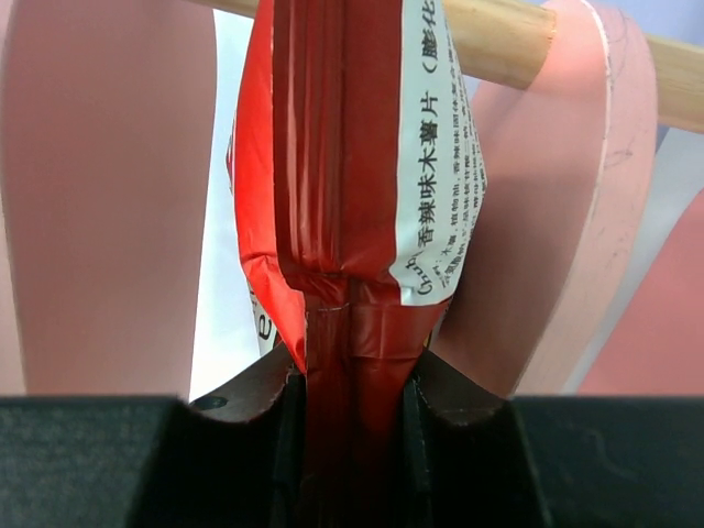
As the crow flies, the wooden shelf post near x=496, y=39 to the point at x=589, y=264 is 9.6 centimetres.
Between the point at x=568, y=57 and the point at x=309, y=134, the more distant from the lens is the point at x=568, y=57.
The distance of the point at x=551, y=156 from the point at x=446, y=155 is about 7.5 centimetres.
From the viewpoint, the point at x=226, y=270 is farther than the wooden shelf post near x=496, y=39 by approximately 23.9 centimetres.
Weighing the point at x=551, y=156 against the point at x=446, y=155 for camera distance, the nearer is the point at x=446, y=155.
